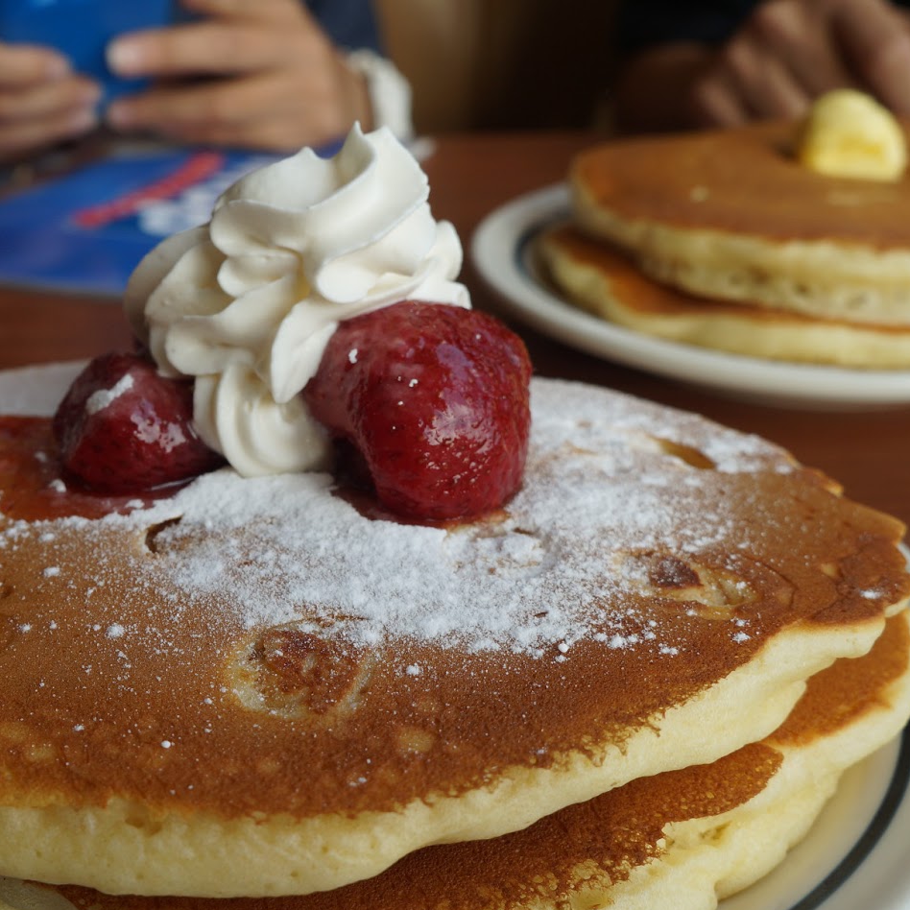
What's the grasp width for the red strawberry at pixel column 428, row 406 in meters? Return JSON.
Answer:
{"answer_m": 0.028}
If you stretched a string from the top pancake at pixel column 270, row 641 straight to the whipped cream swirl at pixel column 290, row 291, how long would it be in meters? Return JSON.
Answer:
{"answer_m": 0.059}
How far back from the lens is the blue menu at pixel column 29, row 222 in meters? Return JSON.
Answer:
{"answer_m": 0.521}
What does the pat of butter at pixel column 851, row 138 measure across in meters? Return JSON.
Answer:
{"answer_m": 0.025}
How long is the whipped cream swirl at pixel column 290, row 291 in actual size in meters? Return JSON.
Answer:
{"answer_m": 0.050}
